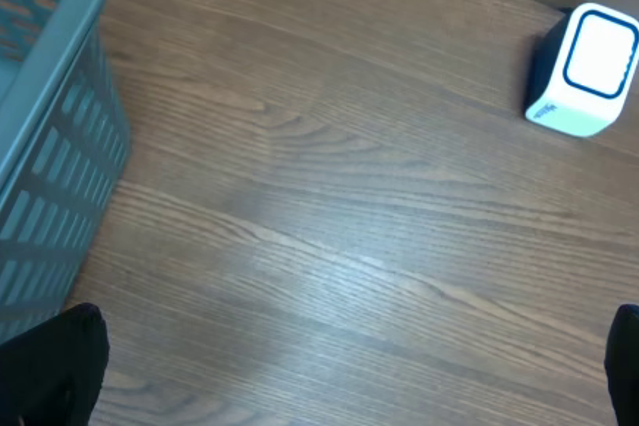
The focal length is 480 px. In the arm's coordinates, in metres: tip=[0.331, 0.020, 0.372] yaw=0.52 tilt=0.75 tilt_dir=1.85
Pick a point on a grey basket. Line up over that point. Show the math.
Grey basket: at (2, 125)
Going straight down, the gripper lands at: (260, 300)
Gap right in the picture ≈ -0.121 m
Gap up in the picture ≈ 0.073 m
Picture right, in the arm's axes = (cos(yaw), sin(yaw)) = (cos(0.52), sin(0.52)) = (0.868, 0.497)
Picture up, in the arm's axes = (-sin(yaw), cos(yaw)) = (-0.497, 0.868)
Move = gap right · picture right + gap up · picture up = -0.121 · (0.868, 0.497) + 0.073 · (-0.497, 0.868) = (-0.141, 0.003) m
New position = tip + move = (0.331, 0.020) + (-0.141, 0.003) = (0.190, 0.023) m
Distance to move = √((-0.141)² + 0.003²) = 0.141 m
Lined up to begin with (within 0.02 m)? 0.141 ≥ 0.02, so no
